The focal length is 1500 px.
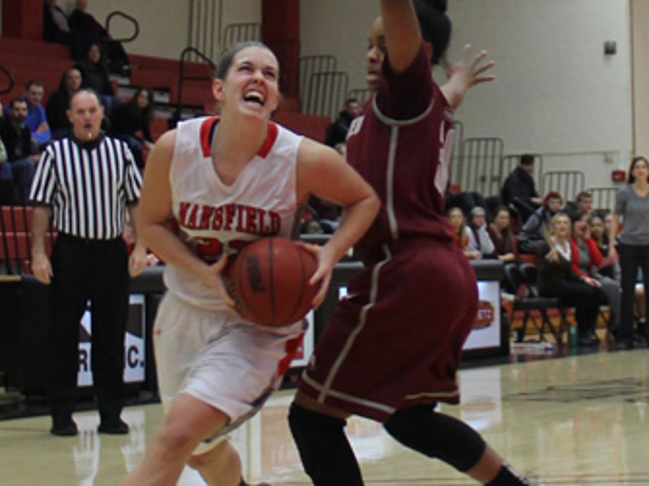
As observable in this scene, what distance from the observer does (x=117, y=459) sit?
5846 millimetres

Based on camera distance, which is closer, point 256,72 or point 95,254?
point 256,72

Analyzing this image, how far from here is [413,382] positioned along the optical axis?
360 cm

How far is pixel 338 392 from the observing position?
3.58 metres

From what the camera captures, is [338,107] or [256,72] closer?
[256,72]

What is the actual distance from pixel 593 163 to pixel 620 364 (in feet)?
27.9

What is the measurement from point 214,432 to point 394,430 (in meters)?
0.50

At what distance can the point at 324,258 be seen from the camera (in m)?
3.48

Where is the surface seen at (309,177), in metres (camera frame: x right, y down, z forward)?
(-0.04, -0.16, 3.61)

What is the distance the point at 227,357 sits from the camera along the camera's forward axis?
11.4 ft

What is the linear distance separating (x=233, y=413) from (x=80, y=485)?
192cm

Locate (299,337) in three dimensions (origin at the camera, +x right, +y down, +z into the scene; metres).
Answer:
(-0.06, 0.23, 3.66)

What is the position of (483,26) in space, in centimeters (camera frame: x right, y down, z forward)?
(207, -283, 1970)

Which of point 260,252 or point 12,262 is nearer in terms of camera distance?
point 260,252

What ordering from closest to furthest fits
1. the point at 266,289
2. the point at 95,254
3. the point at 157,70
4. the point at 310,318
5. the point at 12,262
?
the point at 266,289 < the point at 95,254 < the point at 310,318 < the point at 12,262 < the point at 157,70

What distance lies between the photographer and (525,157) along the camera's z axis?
17.4 m

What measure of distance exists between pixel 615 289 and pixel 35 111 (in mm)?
5586

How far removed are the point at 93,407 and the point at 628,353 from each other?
5.65m

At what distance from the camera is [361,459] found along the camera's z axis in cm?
569

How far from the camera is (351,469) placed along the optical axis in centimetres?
365

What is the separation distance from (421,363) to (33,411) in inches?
188

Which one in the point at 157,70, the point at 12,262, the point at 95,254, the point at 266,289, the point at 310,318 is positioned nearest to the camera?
the point at 266,289

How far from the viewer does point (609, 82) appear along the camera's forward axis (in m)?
19.0
